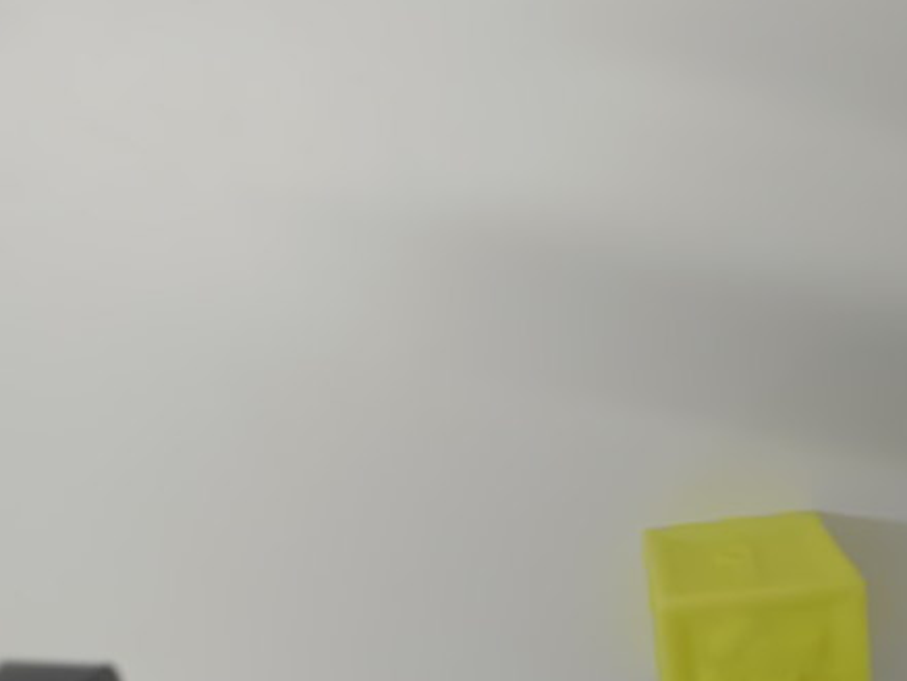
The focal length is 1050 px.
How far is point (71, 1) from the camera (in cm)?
28.7
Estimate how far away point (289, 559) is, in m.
0.328
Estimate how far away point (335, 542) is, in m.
0.326
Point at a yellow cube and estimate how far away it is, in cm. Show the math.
Location: (758, 601)
Edges: (659, 657), (865, 632)
Size in pixels = √((865 − 659)² + (657 − 632)²) = 208 px
True size ≈ 5.4 cm
Distance from the camera = focal length × true size / size in pixels = 1050 × 5.4 / 208 = 27.3 cm
